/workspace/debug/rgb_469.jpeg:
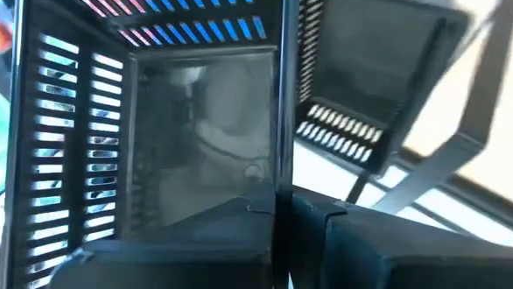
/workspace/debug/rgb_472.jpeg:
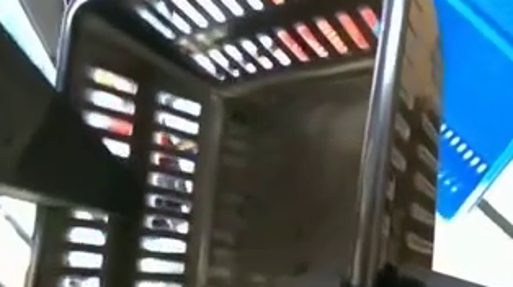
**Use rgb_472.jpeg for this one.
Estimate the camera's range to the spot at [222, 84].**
approximately 21.7 centimetres

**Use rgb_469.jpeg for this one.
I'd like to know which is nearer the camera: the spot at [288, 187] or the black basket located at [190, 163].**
the spot at [288, 187]

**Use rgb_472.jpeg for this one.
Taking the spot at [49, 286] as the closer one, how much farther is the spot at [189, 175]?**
approximately 3.1 centimetres

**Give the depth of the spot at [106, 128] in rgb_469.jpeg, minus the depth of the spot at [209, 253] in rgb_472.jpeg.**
-5.3 centimetres

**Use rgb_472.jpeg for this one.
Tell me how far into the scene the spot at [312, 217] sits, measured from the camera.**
approximately 19.0 centimetres

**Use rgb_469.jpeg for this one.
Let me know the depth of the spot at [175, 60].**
approximately 17.2 centimetres

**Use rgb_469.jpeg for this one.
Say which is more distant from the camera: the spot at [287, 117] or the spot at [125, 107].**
the spot at [125, 107]

